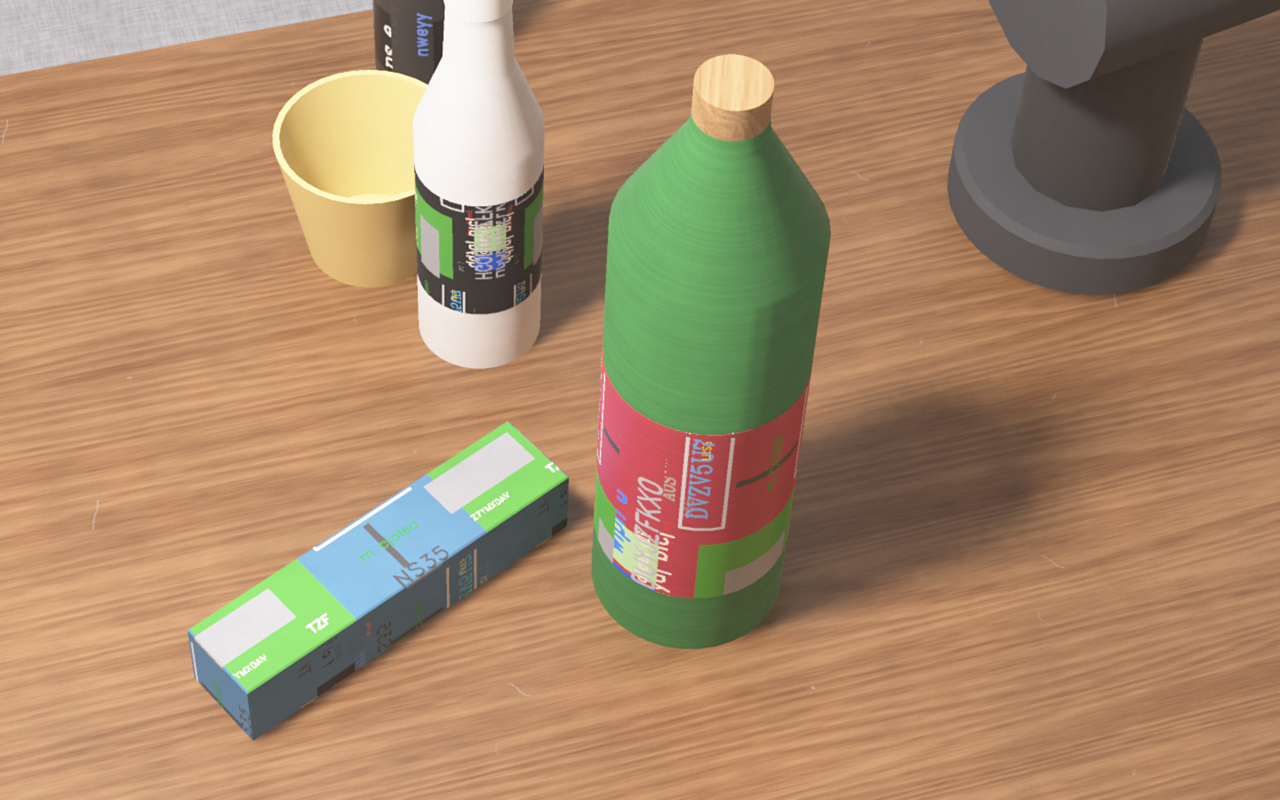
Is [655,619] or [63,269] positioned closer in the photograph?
[655,619]

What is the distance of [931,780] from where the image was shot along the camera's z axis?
1.19 m

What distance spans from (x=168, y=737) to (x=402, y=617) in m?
0.12

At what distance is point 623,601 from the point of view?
121.5cm

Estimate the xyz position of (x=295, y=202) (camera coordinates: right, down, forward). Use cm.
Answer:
(-16.8, -9.6, 131.9)

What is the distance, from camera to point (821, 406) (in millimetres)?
1318

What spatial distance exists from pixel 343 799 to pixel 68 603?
0.537 ft

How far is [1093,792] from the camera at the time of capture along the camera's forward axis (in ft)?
3.89

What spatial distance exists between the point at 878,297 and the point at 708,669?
0.24 meters

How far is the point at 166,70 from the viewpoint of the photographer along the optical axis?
4.740 ft

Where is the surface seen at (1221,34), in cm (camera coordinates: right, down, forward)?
(32.1, -20.2, 149.9)

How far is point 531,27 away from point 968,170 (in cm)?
26.3

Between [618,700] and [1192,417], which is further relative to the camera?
[1192,417]

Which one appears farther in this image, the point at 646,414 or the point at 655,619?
the point at 655,619

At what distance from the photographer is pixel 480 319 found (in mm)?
1295

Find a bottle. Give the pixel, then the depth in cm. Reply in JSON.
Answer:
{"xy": [706, 368], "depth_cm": 107.2}

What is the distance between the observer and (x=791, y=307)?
1.06 metres

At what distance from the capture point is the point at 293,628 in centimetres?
117.5
